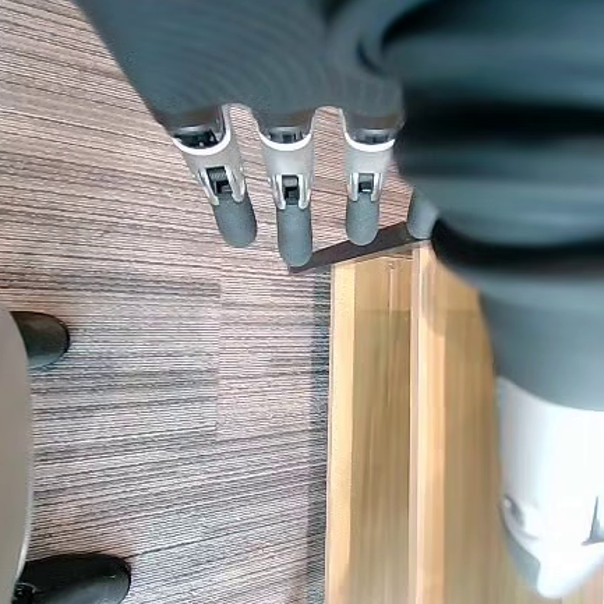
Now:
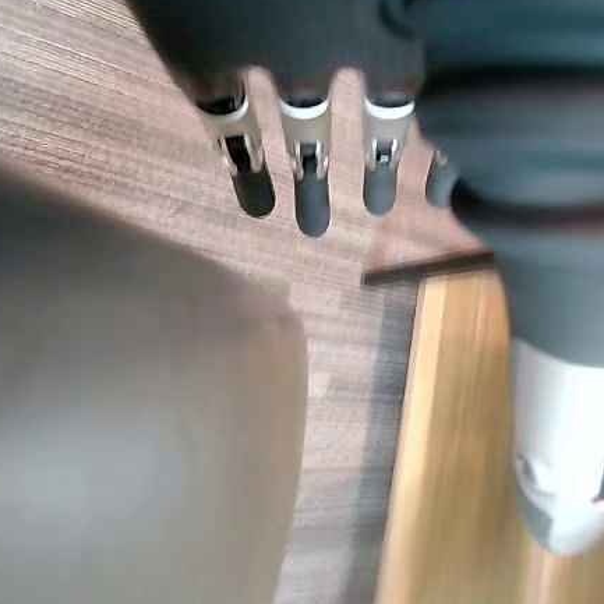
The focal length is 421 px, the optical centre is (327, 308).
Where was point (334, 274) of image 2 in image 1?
[261, 266]
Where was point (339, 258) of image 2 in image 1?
[265, 251]
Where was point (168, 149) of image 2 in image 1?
[89, 179]
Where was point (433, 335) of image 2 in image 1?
[346, 313]
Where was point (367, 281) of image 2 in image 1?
[294, 268]
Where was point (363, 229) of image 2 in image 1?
hidden
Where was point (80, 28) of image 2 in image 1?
out of view
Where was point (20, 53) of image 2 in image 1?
out of view
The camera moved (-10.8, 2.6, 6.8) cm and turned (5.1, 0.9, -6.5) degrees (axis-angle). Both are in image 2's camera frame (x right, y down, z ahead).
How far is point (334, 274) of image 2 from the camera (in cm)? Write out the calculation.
Same point in image 1: (261, 266)
Lens distortion: small
Without the rotation = (261, 266) rotated by (-5.1, -0.9, 6.5) degrees = (258, 296)
Disparity in x = 258 - 334 = -76 px
Pixels from centre = 258 - 327 = -69 px
Depth = (focal length * move right - pixels from centre * move ahead) / disparity = (421 * (-10.8) - (-69) * 6.8) / (-76) = (-4546.8 - (-469.2)) / (-76) = -4077.6 / (-76) = 53.7 cm
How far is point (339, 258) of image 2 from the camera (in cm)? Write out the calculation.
Same point in image 1: (265, 251)
Lens distortion: small
Without the rotation = (265, 251) rotated by (-5.1, -0.9, 6.5) degrees = (264, 282)
Disparity in x = 264 - 339 = -75 px
Pixels from centre = 264 - 327 = -63 px
Depth = (focal length * move right - pixels from centre * move ahead) / disparity = (421 * (-10.8) - (-63) * 6.8) / (-75) = (-4546.8 - (-428.4)) / (-75) = -4118.4 / (-75) = 54.9 cm
